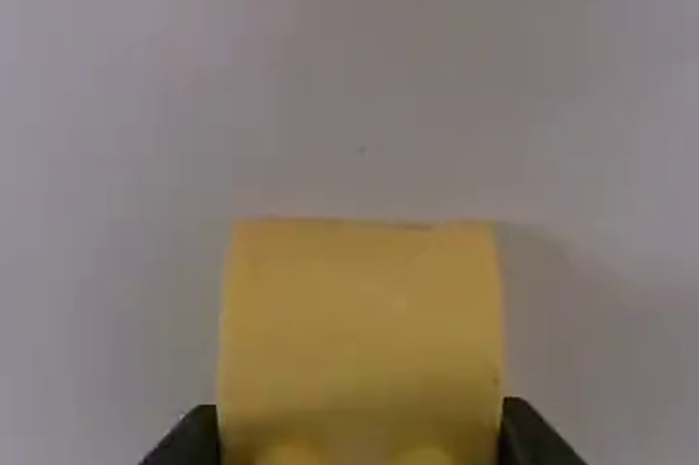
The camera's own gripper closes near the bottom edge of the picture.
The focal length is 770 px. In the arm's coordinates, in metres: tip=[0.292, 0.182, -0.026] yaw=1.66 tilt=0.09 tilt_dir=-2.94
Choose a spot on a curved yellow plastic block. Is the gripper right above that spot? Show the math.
Curved yellow plastic block: pixel (359, 321)
Where the gripper would land: (364, 444)
Offset right in the image ≈ 0.000 m
Offset up in the image ≈ 0.021 m
Image right, in the arm's axes = (cos(yaw), sin(yaw)) = (cos(1.66), sin(1.66)) = (-0.089, 0.996)
Image up, in the arm's axes = (-sin(yaw), cos(yaw)) = (-0.996, -0.089)
Move = offset right × image right + offset up × image up = 0.000 × (-0.089, 0.996) + 0.021 × (-0.996, -0.089) = (-0.021, -0.002) m
Target = tip + move = (0.292, 0.182) + (-0.021, -0.002) = (0.271, 0.180) m
Distance to move = √((-0.021)² + (-0.002)²) = 0.021 m
Lined up (within 0.02 m)? 0.021 ≥ 0.02, so no
